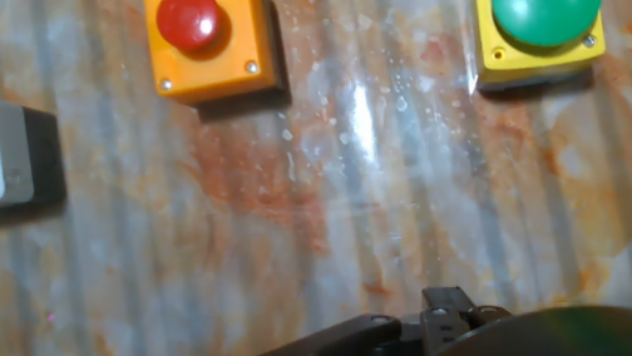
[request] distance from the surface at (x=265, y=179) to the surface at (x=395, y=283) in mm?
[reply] 123 millimetres
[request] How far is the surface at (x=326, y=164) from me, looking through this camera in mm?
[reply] 420 millimetres
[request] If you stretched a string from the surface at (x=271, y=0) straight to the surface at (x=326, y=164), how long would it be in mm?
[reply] 133 millimetres
